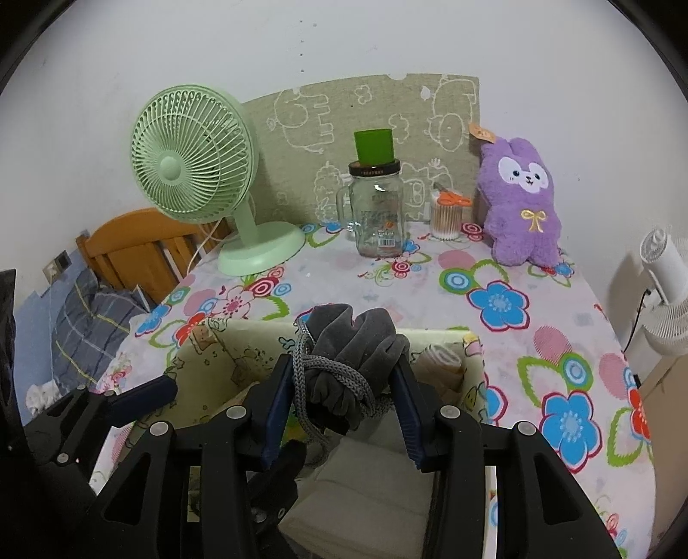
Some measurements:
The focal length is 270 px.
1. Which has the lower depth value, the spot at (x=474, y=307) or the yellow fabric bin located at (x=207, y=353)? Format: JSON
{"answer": "yellow fabric bin located at (x=207, y=353)"}
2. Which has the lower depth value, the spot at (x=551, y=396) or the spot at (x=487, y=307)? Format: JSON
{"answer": "spot at (x=551, y=396)"}
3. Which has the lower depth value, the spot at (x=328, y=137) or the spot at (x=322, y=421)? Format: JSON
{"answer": "spot at (x=322, y=421)"}
